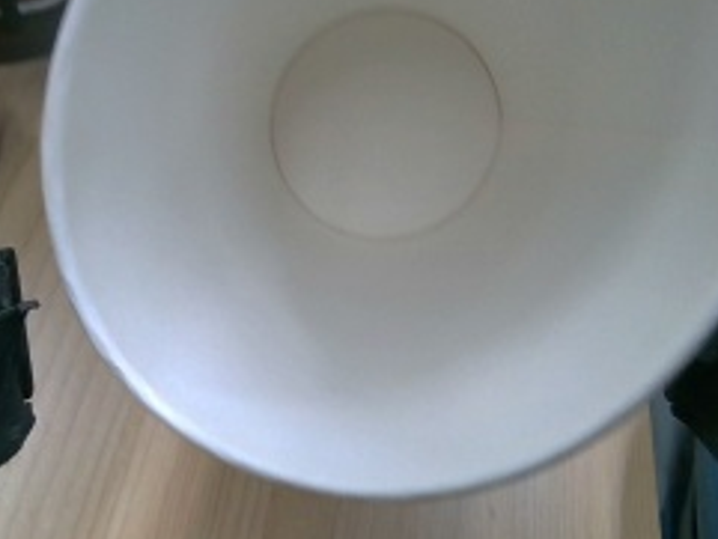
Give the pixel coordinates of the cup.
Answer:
(409,186)

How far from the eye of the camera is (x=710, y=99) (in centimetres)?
8.3

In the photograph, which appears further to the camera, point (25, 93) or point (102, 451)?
point (25, 93)

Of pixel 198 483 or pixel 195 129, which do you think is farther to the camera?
pixel 198 483

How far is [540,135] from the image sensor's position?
0.12 m

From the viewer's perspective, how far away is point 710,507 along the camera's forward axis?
224mm

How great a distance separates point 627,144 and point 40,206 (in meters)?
0.20

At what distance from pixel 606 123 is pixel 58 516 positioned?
0.17 metres

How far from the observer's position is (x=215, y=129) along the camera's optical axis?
0.365 ft

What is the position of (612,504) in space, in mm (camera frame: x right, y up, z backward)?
(88, -82, -239)

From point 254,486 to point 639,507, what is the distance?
138mm

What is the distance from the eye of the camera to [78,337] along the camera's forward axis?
0.20 meters

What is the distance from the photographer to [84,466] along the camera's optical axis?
0.605 ft

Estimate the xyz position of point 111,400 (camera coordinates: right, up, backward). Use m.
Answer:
(-0.078, -0.041, -0.196)

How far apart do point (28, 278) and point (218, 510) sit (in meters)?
0.10

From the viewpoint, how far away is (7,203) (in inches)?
8.47

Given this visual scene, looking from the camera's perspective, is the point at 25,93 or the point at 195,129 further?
the point at 25,93

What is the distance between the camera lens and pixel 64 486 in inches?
7.08
